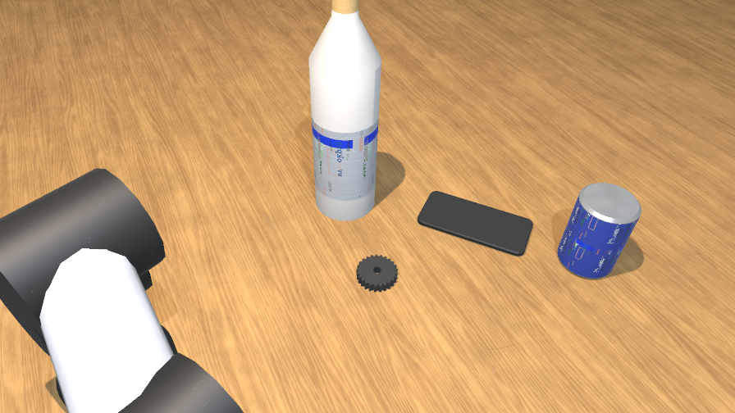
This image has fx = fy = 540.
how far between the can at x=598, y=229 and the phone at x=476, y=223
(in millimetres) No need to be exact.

172 millimetres

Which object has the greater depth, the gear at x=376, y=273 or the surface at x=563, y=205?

the surface at x=563, y=205

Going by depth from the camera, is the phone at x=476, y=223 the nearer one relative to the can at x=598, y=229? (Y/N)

N

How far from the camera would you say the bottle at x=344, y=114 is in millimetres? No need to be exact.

660 millimetres

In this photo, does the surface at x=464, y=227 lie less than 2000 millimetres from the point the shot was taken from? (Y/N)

Y

